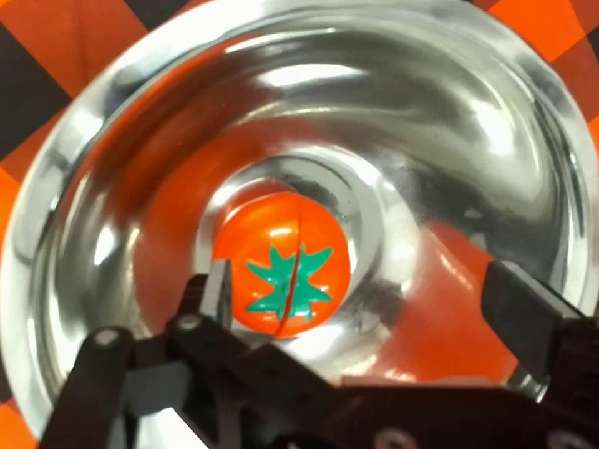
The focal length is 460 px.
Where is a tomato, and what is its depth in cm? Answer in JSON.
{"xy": [269, 241], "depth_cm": 17.3}
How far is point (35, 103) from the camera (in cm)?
18.1
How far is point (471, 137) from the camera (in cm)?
17.0
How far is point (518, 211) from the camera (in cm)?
17.7
